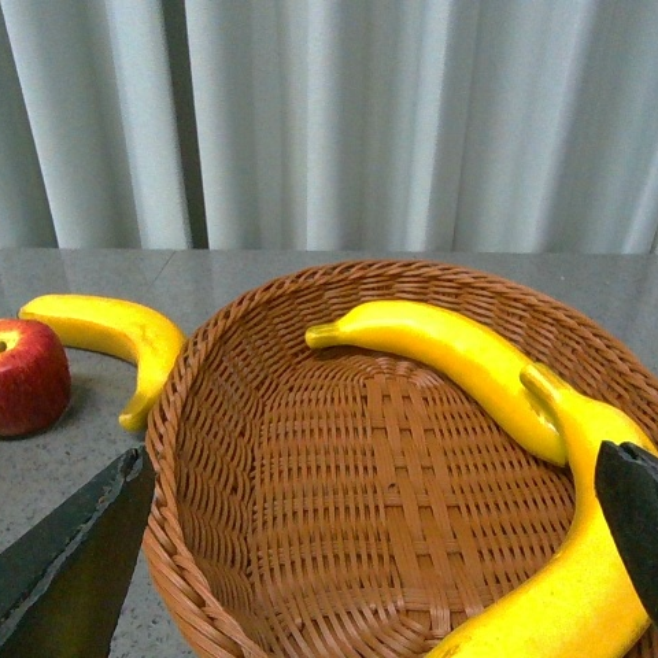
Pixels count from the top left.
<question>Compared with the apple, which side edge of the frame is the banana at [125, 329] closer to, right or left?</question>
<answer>right</answer>
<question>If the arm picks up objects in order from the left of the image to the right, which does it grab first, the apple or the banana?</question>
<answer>the apple</answer>
